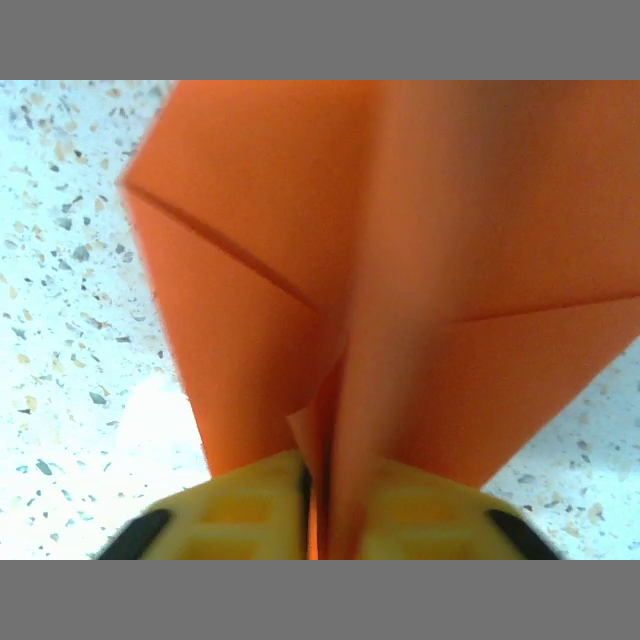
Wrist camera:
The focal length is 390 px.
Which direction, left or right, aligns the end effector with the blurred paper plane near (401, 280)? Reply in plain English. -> That's right.
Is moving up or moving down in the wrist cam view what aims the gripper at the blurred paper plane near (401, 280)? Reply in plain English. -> It's up.
